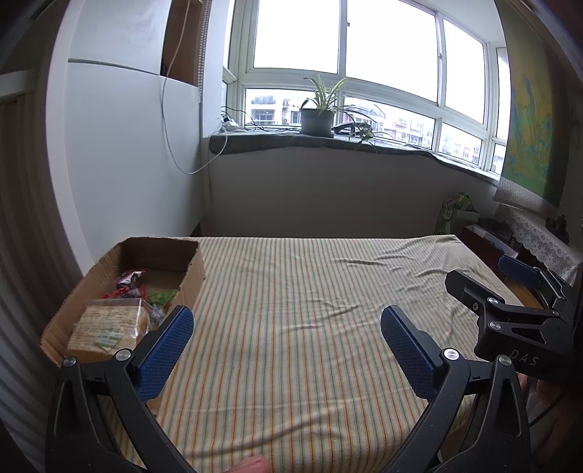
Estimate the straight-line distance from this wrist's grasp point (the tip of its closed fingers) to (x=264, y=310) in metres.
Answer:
0.179

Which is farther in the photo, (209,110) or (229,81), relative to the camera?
(229,81)

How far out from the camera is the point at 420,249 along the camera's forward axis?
18.03 inches

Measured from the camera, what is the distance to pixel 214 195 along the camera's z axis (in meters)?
0.824

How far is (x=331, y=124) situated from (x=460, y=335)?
83.2 centimetres

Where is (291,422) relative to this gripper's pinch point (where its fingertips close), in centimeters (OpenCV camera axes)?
(0.4, 13.6, 3.2)

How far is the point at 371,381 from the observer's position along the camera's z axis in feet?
0.663

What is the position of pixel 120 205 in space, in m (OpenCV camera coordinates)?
(-0.307, -0.068, 0.324)

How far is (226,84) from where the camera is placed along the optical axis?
112.9 cm

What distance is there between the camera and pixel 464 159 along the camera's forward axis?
1480 millimetres

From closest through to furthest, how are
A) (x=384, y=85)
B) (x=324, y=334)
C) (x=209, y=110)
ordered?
(x=324, y=334), (x=209, y=110), (x=384, y=85)

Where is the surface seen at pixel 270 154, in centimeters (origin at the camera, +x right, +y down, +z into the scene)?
(-6.1, -31.4, 75.7)

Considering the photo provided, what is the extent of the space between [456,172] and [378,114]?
82.8 centimetres

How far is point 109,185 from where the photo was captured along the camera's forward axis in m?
0.284

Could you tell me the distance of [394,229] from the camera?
0.929 metres

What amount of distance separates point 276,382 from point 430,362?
7.38 inches

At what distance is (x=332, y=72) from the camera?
1.186 m

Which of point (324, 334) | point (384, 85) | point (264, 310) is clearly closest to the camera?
point (324, 334)

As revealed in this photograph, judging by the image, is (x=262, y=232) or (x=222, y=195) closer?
(x=222, y=195)

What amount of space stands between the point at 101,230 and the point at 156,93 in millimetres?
342

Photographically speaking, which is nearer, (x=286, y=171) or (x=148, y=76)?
(x=148, y=76)

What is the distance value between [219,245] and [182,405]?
311mm

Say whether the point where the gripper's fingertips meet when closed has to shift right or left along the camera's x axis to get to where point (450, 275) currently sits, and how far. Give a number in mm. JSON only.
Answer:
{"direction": "right", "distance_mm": 116}

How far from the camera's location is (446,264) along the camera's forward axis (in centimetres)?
40.8

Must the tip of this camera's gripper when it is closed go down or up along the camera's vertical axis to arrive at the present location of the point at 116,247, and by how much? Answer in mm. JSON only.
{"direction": "up", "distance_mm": 26}

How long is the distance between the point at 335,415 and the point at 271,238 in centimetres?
35.2

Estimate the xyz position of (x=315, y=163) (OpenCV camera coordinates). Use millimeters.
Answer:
(102, -285, 776)
